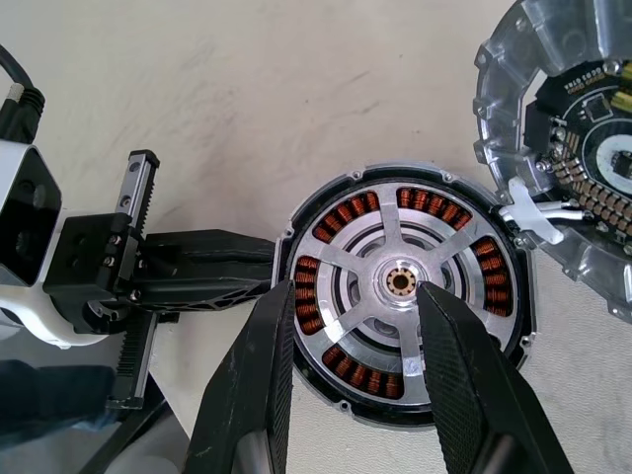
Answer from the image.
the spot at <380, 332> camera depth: 123 mm
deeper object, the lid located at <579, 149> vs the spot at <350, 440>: the spot at <350, 440>
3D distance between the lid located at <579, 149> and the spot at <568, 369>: 94 mm
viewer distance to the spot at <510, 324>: 115 mm
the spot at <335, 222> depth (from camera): 136 mm
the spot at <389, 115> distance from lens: 211 mm
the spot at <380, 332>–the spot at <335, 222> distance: 40 mm
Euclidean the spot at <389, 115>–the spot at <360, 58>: 46 mm
